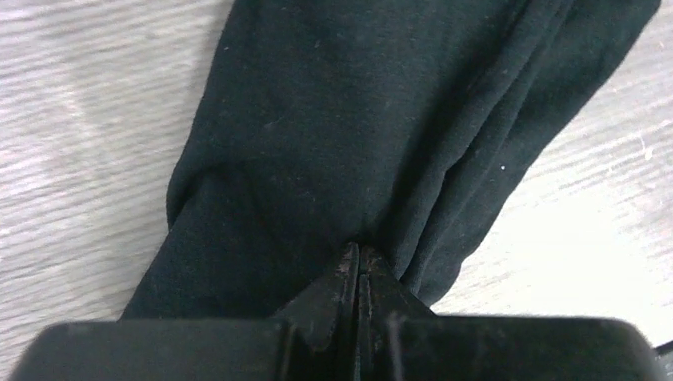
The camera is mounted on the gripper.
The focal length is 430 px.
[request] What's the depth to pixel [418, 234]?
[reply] 14.7cm
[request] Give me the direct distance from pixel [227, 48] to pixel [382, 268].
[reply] 7.2cm
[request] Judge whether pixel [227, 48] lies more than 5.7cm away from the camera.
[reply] yes
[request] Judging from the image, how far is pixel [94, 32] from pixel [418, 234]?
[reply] 10.9cm
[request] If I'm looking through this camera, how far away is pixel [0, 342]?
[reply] 13.5cm
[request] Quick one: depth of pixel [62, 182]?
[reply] 12.1cm
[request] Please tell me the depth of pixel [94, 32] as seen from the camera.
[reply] 10.9cm
